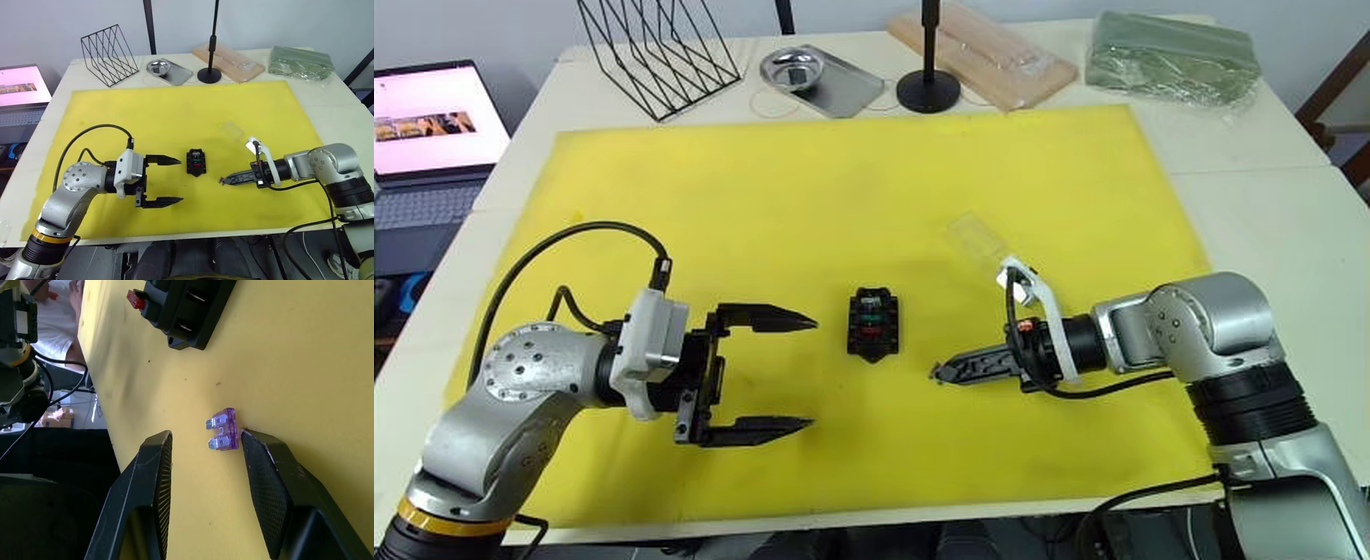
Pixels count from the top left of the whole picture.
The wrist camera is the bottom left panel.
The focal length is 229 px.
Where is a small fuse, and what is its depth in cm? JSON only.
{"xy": [224, 430], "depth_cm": 10.4}
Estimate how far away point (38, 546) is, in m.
0.221
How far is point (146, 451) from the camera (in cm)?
7.4
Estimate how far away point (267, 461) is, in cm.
6.9
